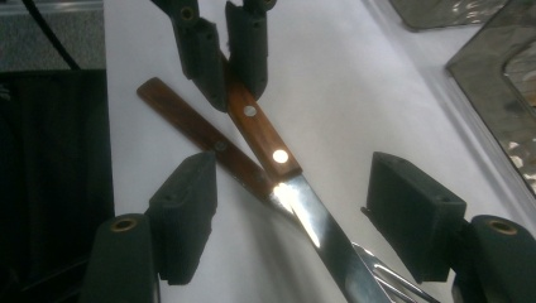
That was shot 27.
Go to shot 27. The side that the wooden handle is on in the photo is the left.
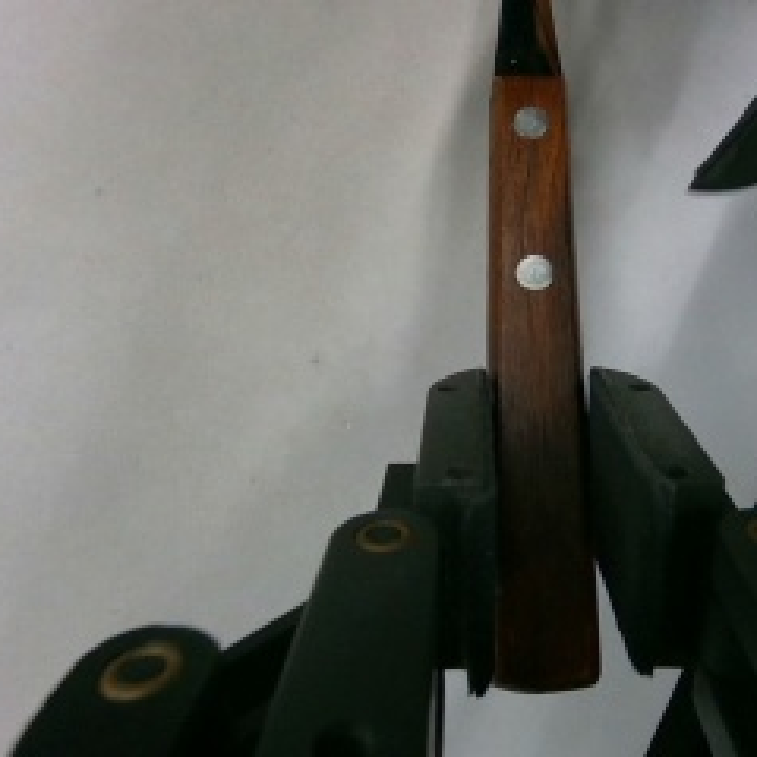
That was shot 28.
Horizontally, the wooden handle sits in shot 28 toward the right.
